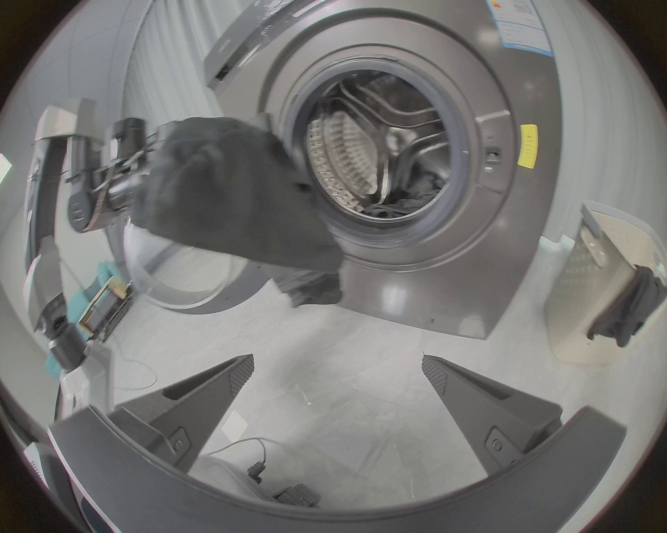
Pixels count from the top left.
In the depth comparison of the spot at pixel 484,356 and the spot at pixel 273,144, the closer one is the spot at pixel 273,144.
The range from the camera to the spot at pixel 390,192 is 55.7 centimeters.
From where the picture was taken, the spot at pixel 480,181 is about 18.8 centimeters away.
